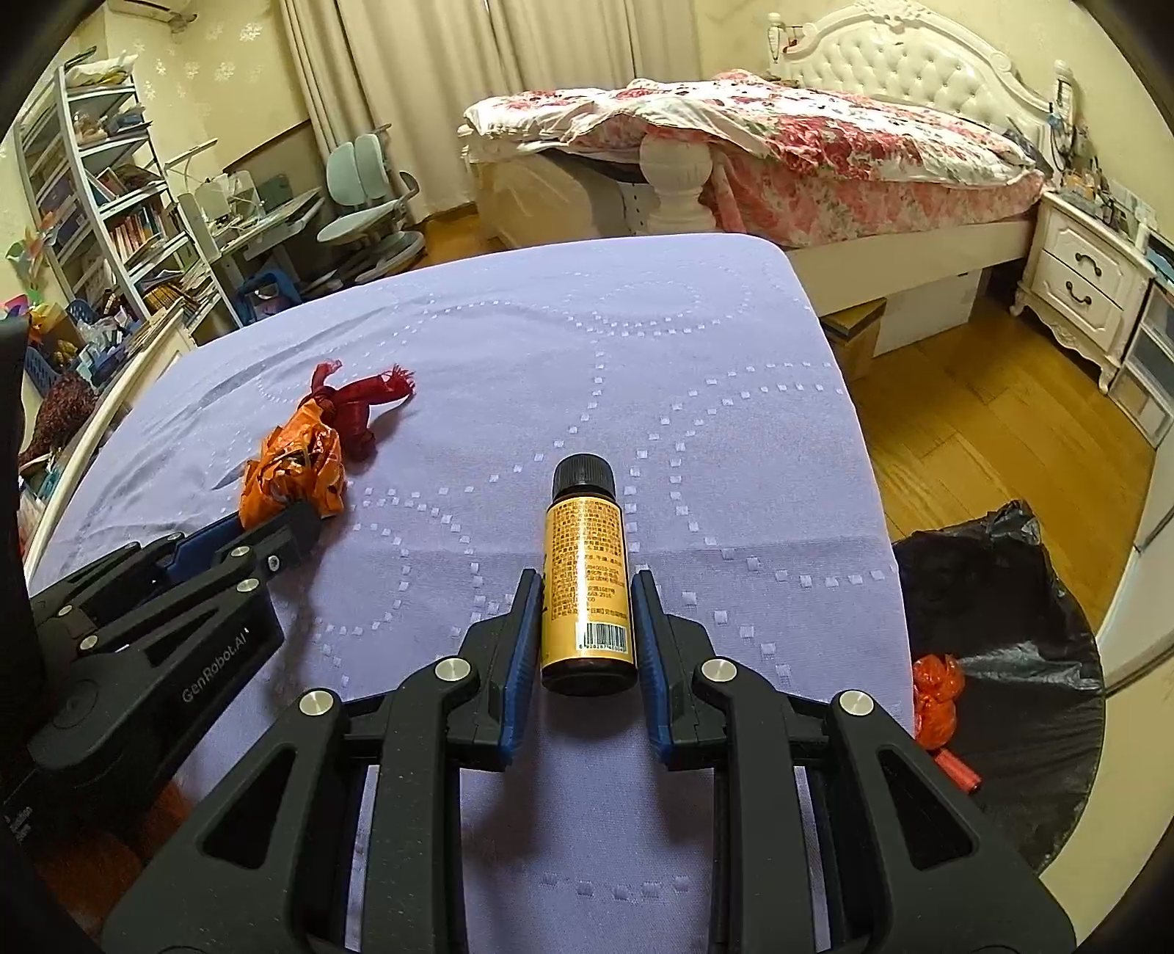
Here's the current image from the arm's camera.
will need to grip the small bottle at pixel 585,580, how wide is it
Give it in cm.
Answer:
2.2 cm
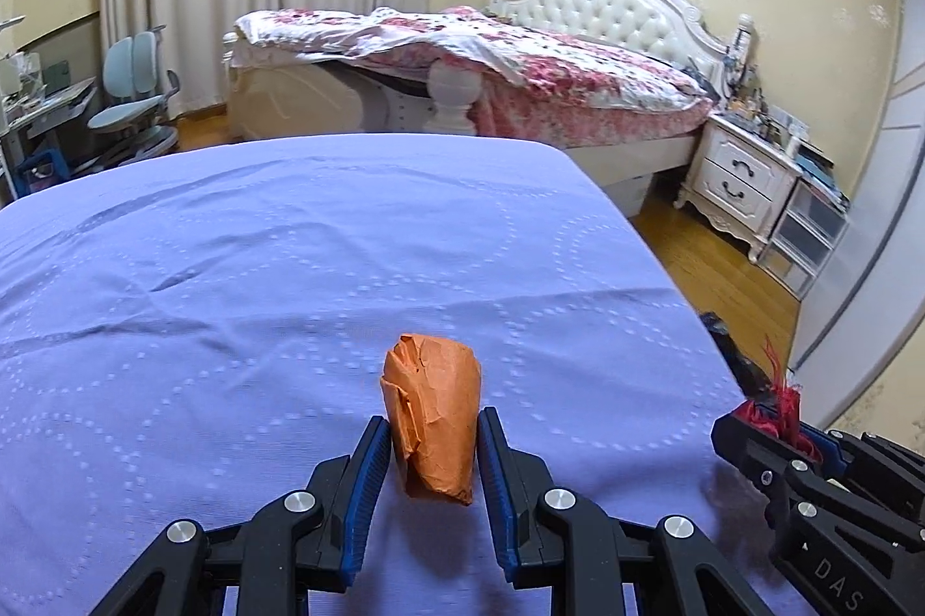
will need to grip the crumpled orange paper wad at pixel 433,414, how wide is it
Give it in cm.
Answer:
2.6 cm
